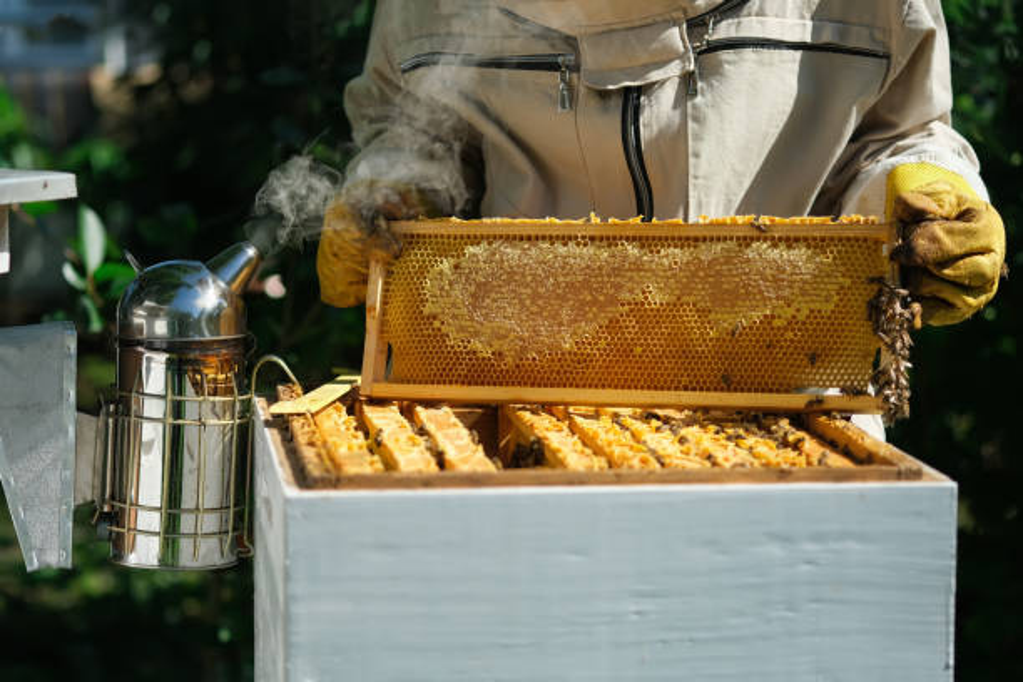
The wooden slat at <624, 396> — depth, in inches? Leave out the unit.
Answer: 60.8
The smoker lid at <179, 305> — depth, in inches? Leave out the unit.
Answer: 59.4
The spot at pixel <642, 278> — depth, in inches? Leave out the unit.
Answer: 61.1
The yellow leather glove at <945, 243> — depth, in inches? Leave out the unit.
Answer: 59.1
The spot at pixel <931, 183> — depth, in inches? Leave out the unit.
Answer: 60.9
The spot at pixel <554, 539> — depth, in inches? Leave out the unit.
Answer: 50.8
